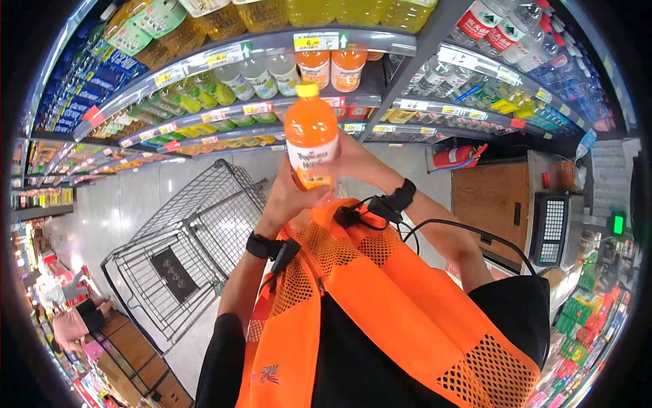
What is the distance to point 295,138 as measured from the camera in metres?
0.304

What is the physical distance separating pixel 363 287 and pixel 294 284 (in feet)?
0.417

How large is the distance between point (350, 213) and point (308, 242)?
10.3 cm

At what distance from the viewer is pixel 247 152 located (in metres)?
1.282

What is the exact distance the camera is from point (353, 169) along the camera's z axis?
1.138ft

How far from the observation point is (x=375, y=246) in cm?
35.2

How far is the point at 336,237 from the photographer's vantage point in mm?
363

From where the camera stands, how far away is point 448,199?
145.7cm

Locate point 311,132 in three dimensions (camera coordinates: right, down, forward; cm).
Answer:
(-2.6, -10.6, 30.3)

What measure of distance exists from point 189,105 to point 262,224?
0.492m

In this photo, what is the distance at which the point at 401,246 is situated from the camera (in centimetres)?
32.7

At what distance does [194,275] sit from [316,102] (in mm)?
962

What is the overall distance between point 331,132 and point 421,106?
17.60 inches

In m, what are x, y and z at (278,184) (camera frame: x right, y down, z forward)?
(-0.086, -0.032, 0.353)

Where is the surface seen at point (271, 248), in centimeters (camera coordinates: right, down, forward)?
(-9.9, 7.8, 34.4)

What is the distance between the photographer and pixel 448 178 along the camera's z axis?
4.489ft

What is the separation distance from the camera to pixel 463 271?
284 millimetres
